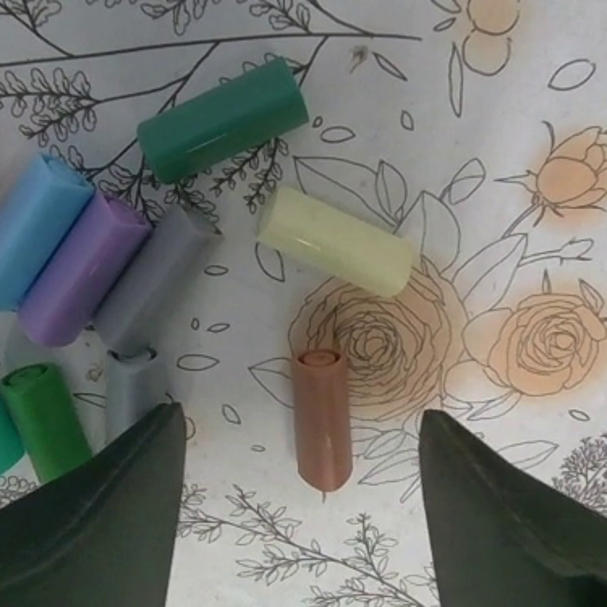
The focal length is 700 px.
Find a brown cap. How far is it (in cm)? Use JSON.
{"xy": [321, 365], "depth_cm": 14.8}
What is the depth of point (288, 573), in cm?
17.8
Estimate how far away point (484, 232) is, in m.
0.15
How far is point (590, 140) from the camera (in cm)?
14.3
